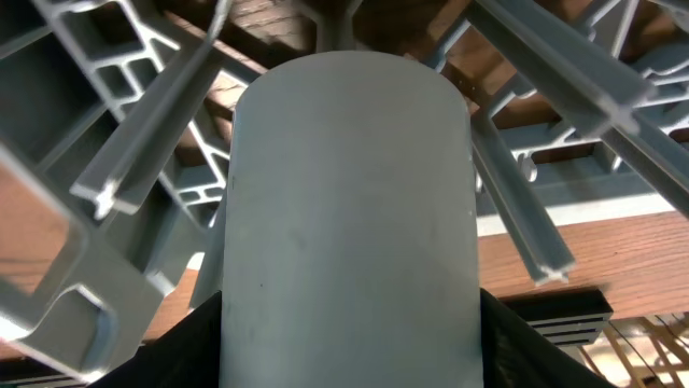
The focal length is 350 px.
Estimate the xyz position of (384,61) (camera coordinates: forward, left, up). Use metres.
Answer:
(0.075, -0.009, 0.028)

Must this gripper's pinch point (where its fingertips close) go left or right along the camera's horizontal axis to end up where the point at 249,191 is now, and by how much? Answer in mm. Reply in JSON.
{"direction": "left", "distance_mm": 20}

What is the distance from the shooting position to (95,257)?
13.0 cm

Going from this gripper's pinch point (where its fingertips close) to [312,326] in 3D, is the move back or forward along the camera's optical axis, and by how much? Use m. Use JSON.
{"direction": "back", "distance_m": 0.030}

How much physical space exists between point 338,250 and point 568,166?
172 mm

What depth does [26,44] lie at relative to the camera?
0.379 ft

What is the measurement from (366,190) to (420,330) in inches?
1.13

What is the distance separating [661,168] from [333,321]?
128 millimetres

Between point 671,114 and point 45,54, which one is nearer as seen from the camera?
point 45,54

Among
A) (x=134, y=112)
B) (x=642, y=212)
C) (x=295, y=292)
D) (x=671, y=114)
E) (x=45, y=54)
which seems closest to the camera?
(x=295, y=292)

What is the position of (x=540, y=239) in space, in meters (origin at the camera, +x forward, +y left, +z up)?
(0.105, -0.060, -0.014)

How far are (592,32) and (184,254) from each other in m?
0.205

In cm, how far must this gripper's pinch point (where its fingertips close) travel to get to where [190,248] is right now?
12.2

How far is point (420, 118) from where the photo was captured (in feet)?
0.249

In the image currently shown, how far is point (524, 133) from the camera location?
6.66 inches

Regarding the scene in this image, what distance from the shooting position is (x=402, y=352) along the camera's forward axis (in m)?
0.065

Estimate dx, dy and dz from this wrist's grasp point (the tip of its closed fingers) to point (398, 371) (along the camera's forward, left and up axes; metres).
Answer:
(-0.031, -0.011, 0.002)

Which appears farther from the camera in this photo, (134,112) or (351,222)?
(134,112)

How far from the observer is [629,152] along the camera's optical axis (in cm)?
12.8

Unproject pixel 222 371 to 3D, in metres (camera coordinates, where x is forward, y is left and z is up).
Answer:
(0.076, 0.026, -0.039)

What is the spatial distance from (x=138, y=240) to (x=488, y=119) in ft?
0.534

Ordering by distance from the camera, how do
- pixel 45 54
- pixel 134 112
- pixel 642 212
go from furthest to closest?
pixel 642 212 → pixel 45 54 → pixel 134 112

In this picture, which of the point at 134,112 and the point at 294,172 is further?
the point at 134,112

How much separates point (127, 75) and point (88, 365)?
0.109 m

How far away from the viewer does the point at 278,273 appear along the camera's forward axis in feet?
0.225

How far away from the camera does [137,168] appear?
8.3 centimetres

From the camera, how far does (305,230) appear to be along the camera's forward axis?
0.069m
